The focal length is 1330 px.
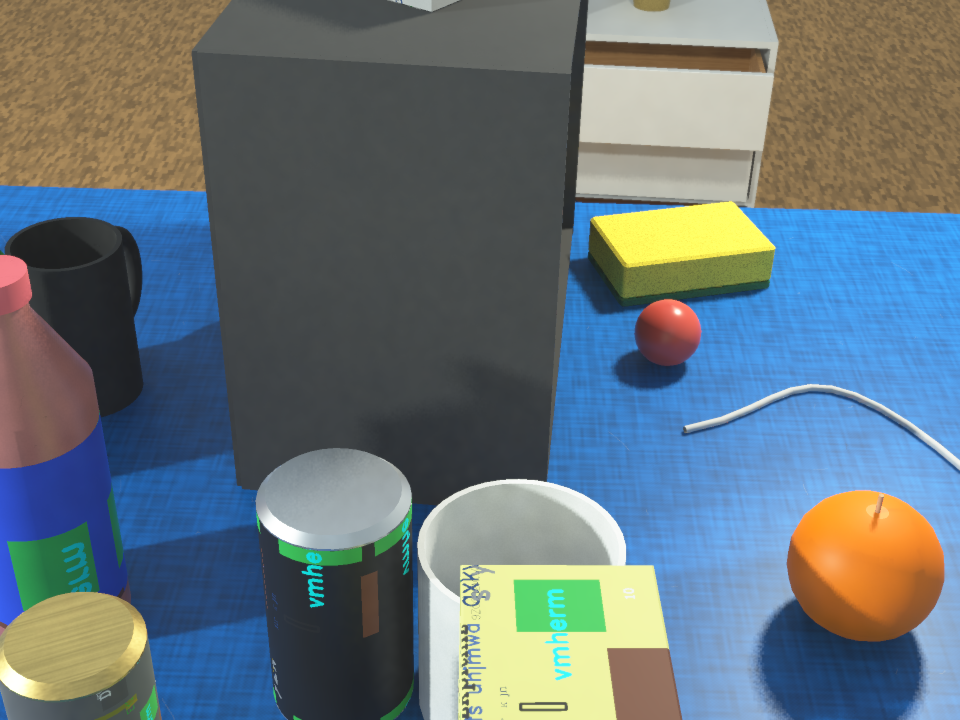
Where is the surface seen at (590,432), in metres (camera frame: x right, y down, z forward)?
(0.067, 0.044, 0.806)

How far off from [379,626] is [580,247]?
48.4cm

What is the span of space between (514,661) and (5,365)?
27.9 centimetres

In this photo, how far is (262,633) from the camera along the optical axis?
66.3cm

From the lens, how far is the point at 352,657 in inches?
22.68

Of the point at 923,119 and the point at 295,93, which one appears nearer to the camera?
the point at 295,93

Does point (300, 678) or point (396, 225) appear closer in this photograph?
point (300, 678)

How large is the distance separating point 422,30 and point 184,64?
131.74 inches

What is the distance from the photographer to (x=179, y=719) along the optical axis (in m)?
0.62

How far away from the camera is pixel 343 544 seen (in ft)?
1.78

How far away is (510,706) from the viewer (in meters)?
0.40

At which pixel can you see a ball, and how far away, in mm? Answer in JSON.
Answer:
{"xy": [667, 332], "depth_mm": 840}

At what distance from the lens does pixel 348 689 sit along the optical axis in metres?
0.59

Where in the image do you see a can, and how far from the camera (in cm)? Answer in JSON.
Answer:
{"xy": [338, 585], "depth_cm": 55.2}

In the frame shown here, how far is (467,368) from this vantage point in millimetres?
694

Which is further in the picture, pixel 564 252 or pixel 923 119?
pixel 923 119

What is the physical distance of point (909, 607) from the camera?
0.63 m

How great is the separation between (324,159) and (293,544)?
19.4cm

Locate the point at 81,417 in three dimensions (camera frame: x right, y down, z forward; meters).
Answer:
(-0.177, 0.026, 0.593)
